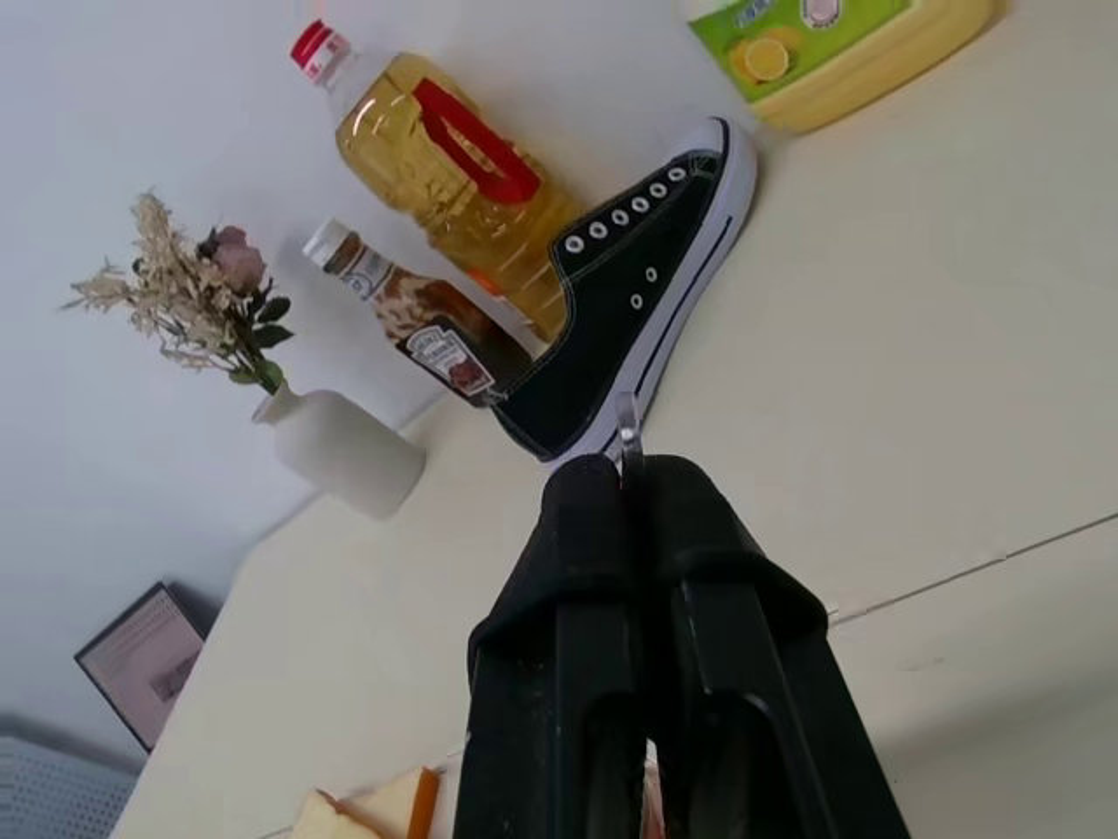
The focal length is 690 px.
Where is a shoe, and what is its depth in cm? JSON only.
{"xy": [638, 261], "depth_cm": 41.7}
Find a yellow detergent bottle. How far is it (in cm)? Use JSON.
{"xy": [809, 62], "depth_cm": 40.5}
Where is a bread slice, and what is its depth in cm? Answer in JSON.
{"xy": [397, 811], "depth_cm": 33.6}
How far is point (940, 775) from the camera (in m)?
0.187
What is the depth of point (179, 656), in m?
1.018
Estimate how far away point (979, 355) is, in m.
0.258
